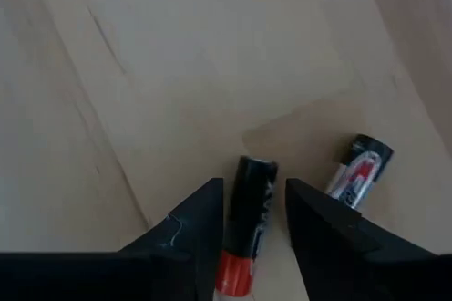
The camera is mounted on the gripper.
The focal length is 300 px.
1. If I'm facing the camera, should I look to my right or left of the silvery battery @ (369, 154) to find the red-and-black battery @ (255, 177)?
right
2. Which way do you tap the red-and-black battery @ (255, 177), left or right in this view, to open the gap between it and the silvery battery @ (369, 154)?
left
